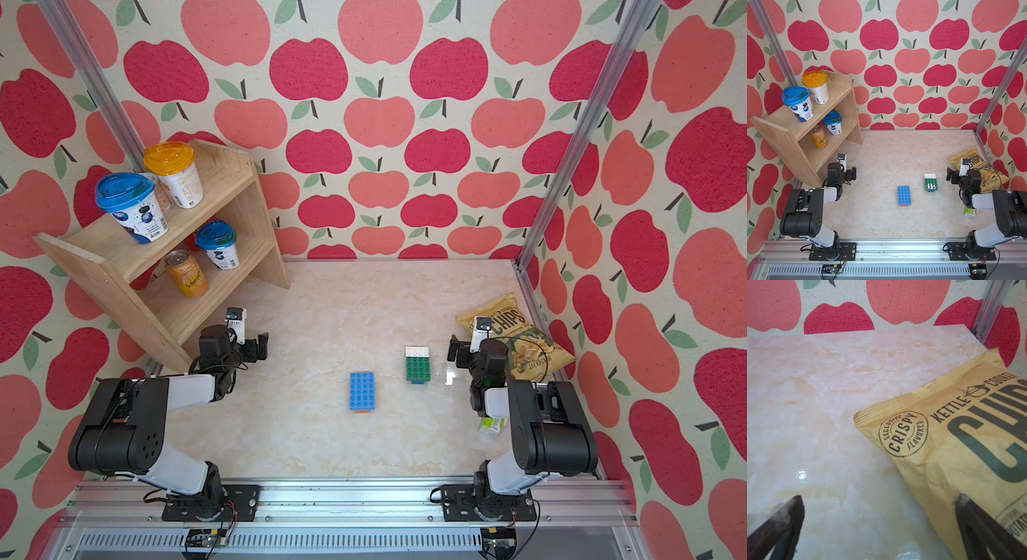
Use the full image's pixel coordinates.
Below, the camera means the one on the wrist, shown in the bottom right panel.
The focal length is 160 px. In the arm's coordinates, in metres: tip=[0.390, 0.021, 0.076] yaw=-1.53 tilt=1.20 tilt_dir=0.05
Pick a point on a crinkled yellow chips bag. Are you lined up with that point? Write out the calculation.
Crinkled yellow chips bag: at (992, 449)
Where the gripper would land if lowered straight down: (878, 528)
Offset right in the image ≈ 0.077 m
Offset up in the image ≈ 0.031 m
Image right, in the arm's axes = (cos(yaw), sin(yaw)) = (cos(-1.53), sin(-1.53)) = (0.041, -0.999)
Image up, in the arm's axes = (-sin(yaw), cos(yaw)) = (0.999, 0.041)
Move = offset right × image right + offset up × image up = 0.077 × (0.041, -0.999) + 0.031 × (0.999, 0.041) = (0.034, -0.076) m
Goal = tip + move = (0.390, 0.021) + (0.034, -0.076) = (0.424, -0.055) m
Length of the move = √(0.034² + (-0.076)²) = 0.083 m
Lined up (within 0.02 m)? 0.083 ≥ 0.02, so no
